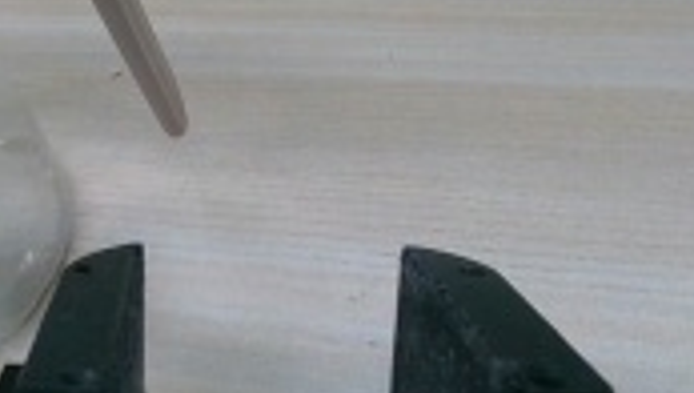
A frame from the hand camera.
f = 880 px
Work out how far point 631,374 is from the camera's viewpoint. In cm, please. 16 cm.
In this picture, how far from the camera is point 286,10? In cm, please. 22 cm.
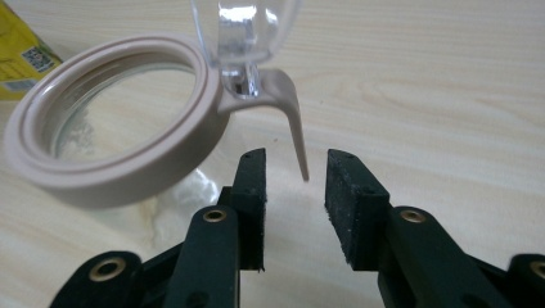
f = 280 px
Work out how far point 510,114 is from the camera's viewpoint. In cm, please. 19 cm.
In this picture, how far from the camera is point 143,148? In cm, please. 8 cm.
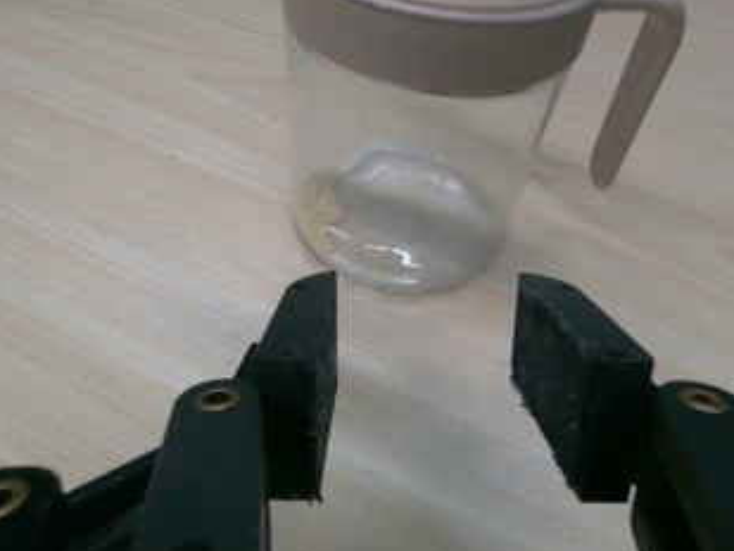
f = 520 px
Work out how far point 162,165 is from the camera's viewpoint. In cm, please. 21 cm.
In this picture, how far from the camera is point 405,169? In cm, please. 14 cm.
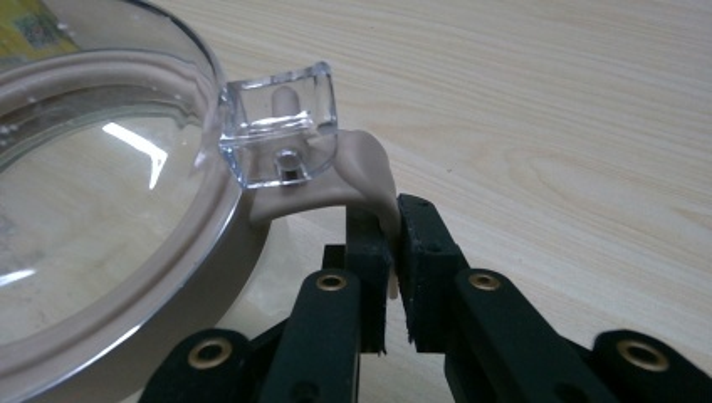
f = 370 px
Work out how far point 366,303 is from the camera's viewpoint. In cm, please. 8 cm.
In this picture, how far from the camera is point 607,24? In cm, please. 28 cm.
